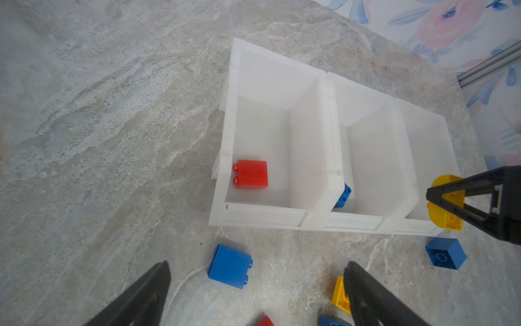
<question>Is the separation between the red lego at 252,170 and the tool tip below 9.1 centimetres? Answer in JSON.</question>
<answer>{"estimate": false}</answer>
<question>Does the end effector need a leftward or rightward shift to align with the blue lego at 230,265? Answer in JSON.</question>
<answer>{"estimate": "left"}</answer>
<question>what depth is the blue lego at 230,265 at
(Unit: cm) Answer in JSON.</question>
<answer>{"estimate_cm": 19.1}</answer>
